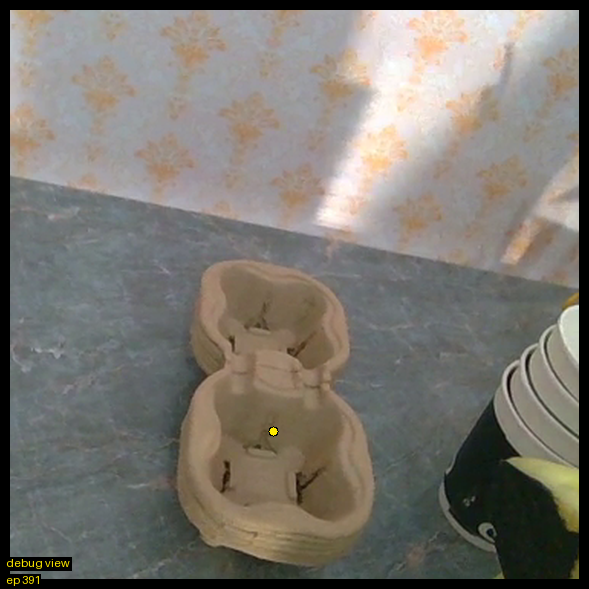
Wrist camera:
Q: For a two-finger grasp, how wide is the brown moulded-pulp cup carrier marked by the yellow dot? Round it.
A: 10 cm.
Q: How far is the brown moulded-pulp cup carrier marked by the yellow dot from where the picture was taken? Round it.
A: 38 cm.
